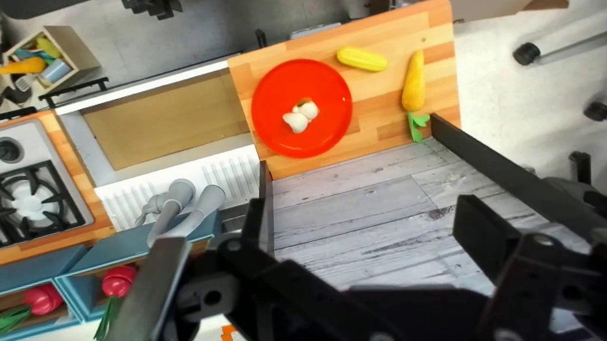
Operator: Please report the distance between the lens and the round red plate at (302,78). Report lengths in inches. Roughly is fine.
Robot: 23in.
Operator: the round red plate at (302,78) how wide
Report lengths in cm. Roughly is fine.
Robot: 18cm.
